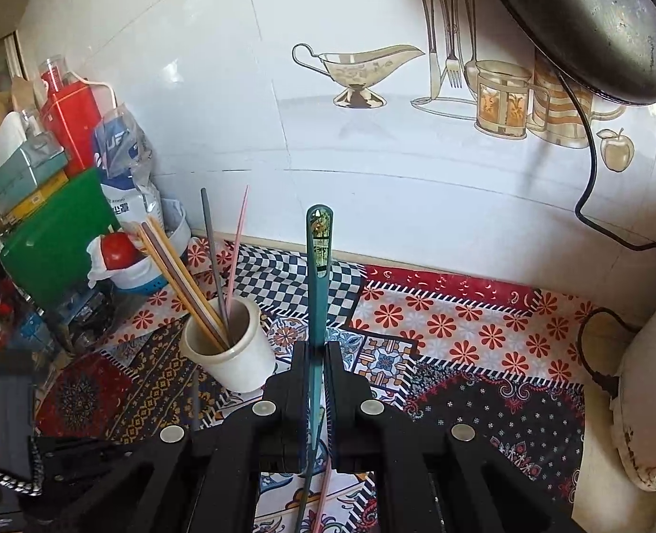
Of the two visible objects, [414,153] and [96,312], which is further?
[96,312]

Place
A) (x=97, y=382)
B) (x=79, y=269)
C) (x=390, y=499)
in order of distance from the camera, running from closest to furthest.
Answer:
(x=390, y=499) → (x=97, y=382) → (x=79, y=269)

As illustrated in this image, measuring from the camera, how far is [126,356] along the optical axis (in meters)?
0.388

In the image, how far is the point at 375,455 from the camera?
6.5 cm

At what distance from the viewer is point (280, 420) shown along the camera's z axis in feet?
0.241

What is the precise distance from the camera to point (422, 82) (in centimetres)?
23.1

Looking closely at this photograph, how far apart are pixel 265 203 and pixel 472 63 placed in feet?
1.103

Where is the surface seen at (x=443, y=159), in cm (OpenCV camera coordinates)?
(12.3, -11.4, 27.9)

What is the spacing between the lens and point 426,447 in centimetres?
6.4

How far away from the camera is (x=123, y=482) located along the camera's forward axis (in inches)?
1.64

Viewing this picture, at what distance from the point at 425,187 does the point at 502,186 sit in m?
0.090

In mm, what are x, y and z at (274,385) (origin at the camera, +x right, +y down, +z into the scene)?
(-17, 39, 89)

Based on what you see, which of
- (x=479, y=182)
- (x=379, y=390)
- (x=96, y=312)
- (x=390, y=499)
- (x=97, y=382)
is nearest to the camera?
(x=390, y=499)

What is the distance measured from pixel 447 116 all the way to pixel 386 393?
1.003ft

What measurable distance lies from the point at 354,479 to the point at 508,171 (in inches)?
14.03

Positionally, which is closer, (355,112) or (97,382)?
(355,112)

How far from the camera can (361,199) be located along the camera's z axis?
359 mm

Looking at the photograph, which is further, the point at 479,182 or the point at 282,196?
the point at 282,196

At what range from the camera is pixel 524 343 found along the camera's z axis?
321 mm

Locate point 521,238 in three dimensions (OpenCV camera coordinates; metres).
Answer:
(0.231, -0.036, 0.294)

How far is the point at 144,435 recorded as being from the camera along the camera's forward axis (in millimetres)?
288

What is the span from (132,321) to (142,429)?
192 mm

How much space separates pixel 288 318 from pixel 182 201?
0.314 meters
